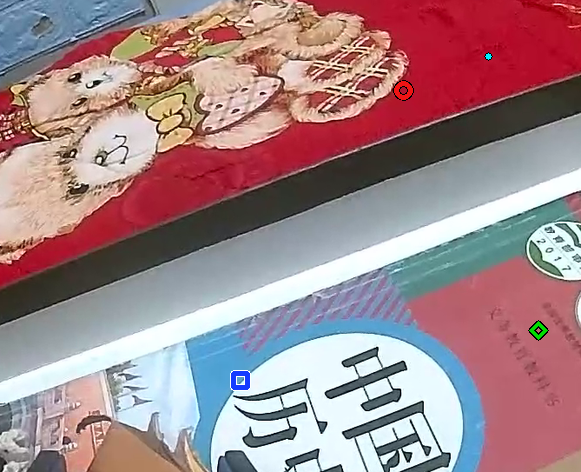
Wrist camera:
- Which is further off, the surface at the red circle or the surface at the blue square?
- the surface at the red circle
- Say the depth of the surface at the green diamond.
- 7.4 inches
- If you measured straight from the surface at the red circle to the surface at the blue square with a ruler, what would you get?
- 8.6 inches
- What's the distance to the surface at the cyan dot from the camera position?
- 14.5 inches
